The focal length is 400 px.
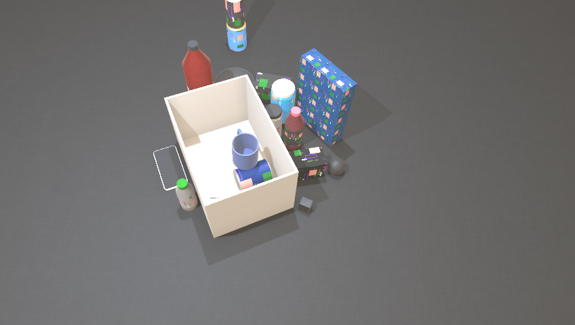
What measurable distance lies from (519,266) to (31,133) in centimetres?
161.4

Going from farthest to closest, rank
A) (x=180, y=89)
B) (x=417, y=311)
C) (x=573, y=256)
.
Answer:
(x=180, y=89), (x=573, y=256), (x=417, y=311)

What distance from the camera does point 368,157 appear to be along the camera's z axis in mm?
1358

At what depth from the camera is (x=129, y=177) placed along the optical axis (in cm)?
127.1

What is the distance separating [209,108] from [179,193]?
0.30 metres

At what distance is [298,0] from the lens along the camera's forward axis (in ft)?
5.85

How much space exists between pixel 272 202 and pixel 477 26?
129.0cm

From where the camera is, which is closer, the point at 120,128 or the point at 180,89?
the point at 120,128

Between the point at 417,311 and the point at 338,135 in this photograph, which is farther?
the point at 338,135

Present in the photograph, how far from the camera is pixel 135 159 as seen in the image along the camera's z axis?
1.31 meters

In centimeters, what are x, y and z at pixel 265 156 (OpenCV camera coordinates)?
(-7.4, -2.2, 133.6)

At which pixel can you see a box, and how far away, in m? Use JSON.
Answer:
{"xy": [309, 162], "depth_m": 1.238}

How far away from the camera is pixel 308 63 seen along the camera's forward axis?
47.09 inches

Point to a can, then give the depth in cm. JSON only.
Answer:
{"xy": [236, 38], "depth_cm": 153.2}

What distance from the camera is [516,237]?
1.23 m

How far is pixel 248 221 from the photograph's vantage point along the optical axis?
46.74 inches

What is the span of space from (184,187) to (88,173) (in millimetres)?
379

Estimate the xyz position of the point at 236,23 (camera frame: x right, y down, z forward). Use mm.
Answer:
(-190, -518, 1476)

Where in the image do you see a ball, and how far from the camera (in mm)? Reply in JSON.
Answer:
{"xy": [335, 166], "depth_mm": 1271}

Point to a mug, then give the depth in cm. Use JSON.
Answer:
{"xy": [245, 147], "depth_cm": 124.5}

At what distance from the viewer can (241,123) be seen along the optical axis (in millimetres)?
1402
